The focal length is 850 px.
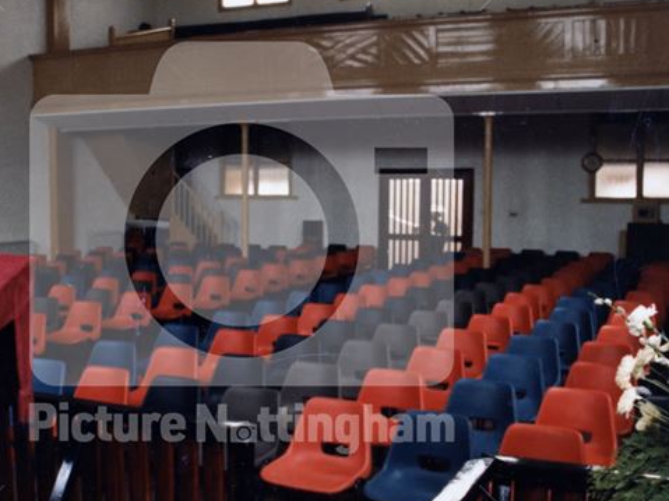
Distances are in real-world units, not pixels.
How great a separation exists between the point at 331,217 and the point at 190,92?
4.70 meters

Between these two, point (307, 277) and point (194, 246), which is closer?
point (307, 277)

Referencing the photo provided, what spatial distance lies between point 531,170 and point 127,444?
1309cm

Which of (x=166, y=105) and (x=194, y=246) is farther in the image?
(x=194, y=246)

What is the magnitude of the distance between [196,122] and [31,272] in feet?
34.7

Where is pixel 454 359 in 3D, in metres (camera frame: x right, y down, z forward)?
(0.79, 0.73, 5.80)

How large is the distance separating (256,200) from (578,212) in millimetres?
5956

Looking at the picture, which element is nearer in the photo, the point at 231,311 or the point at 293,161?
the point at 231,311

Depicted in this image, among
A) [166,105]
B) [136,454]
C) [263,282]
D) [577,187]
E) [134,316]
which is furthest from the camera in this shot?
[577,187]

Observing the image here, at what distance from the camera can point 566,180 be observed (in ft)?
49.7

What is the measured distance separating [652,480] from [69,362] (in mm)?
5184

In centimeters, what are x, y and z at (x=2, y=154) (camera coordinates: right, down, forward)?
(-568, -165, 1394)

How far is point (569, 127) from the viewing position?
15073 millimetres

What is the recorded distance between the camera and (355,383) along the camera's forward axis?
19.0 feet

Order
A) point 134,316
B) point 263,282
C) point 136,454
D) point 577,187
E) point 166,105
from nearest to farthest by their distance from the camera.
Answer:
point 136,454, point 134,316, point 263,282, point 166,105, point 577,187

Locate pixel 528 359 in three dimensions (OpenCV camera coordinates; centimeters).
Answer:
(117, 67, 537)

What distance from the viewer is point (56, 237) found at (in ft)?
44.5

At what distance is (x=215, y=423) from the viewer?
3.22 meters

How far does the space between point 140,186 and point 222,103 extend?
4616mm

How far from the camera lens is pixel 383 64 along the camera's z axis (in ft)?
39.3

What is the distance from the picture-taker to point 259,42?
12.4 m

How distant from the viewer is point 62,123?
14055 mm

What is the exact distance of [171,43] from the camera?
12.8 m
